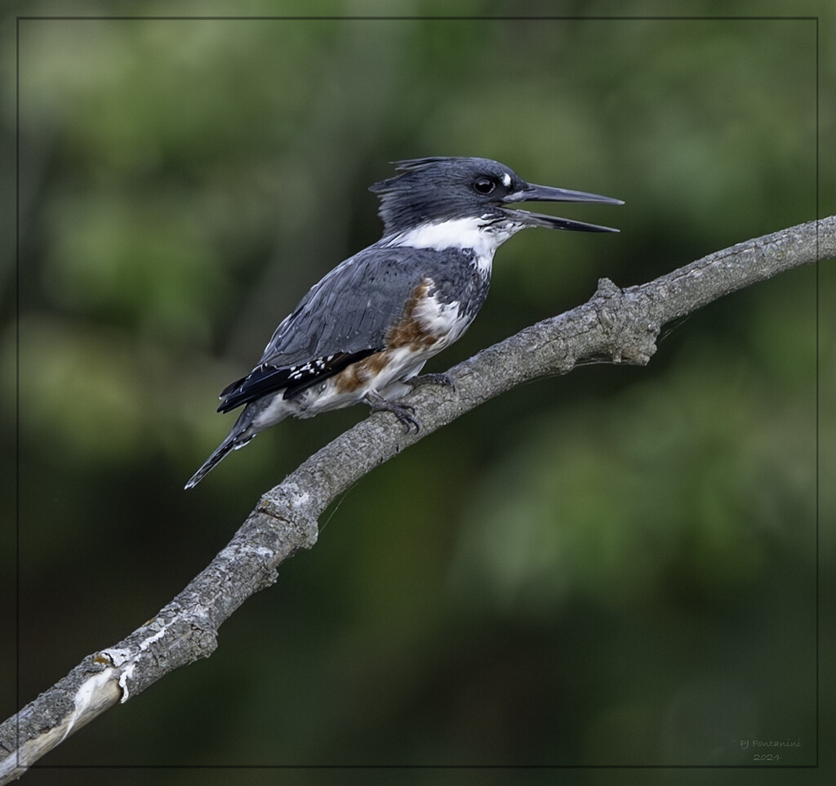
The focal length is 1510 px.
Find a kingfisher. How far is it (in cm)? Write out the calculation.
Location: (393, 297)
Endpoints: (185, 484), (523, 180)
Size in the image = √((523 − 185)² + (484 − 180)²) = 455 px
True size ≈ 26.5 cm
Depth = focal length × true size / size in the image = 1510 × 26.5 / 455 = 87.9 cm
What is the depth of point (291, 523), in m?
0.72
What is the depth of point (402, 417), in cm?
82.1
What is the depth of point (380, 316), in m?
0.86
